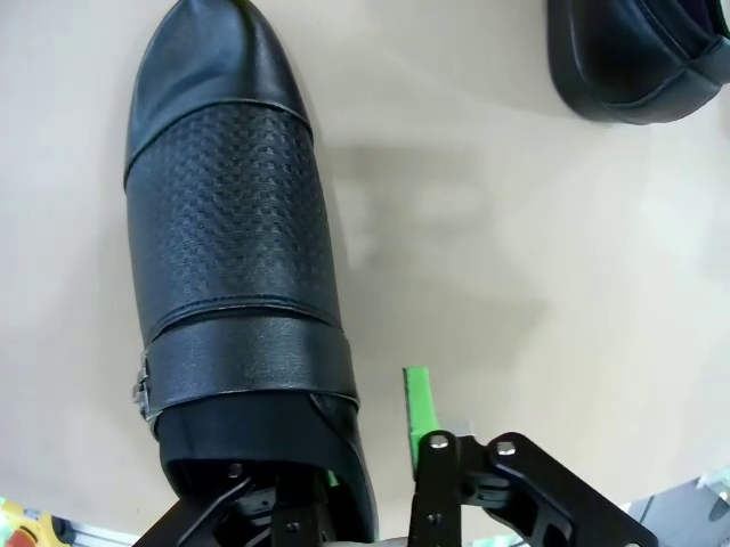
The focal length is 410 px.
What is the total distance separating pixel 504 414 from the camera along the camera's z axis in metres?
0.223

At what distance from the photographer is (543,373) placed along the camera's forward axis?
220mm

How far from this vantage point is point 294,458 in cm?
10.1

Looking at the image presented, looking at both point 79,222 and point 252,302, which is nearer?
point 252,302

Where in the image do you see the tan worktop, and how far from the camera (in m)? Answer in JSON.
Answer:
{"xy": [513, 286], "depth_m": 0.206}

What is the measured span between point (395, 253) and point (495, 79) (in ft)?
0.331

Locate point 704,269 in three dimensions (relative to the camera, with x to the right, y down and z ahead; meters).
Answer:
(0.235, -0.007, 0.220)

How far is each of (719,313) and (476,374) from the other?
0.210 meters

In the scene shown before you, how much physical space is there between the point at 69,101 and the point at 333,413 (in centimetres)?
19.9

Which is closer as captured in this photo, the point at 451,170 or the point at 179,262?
the point at 179,262

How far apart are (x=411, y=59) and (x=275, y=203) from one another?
0.103 metres

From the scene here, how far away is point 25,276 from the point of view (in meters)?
0.176

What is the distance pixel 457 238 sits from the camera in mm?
197

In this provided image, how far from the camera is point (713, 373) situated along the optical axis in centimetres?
24.4

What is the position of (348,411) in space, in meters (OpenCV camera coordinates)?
(-0.006, 0.041, 0.125)

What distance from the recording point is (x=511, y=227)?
0.652ft

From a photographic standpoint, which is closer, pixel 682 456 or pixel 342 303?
pixel 342 303

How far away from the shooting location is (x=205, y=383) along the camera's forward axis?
0.110m
